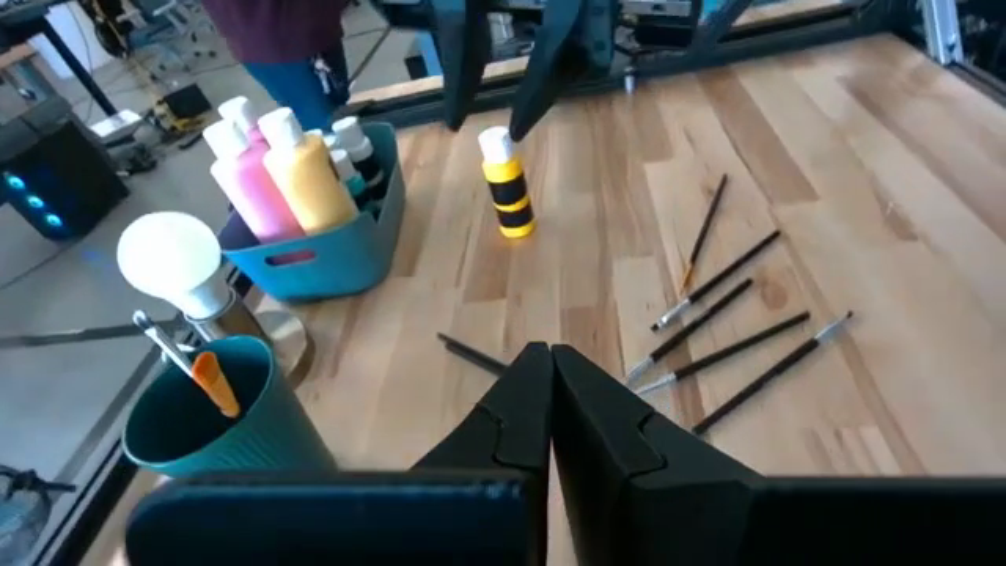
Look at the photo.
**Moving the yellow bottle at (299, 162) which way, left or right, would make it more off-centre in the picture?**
left

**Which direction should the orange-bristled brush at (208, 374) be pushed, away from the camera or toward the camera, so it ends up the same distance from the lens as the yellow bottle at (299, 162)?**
away from the camera

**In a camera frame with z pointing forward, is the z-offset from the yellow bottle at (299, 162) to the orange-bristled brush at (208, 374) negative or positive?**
negative

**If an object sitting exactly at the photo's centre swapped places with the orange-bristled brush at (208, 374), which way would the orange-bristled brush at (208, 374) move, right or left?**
right

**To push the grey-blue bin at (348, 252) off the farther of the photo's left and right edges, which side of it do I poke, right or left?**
left

